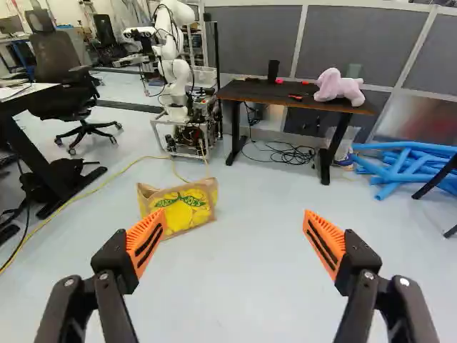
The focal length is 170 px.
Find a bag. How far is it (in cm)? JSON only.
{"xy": [189, 203], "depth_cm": 105.5}
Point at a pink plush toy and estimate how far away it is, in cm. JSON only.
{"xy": [333, 87], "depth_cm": 105.4}
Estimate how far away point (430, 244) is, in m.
1.044
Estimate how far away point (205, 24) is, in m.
1.477
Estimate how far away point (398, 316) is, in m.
0.092
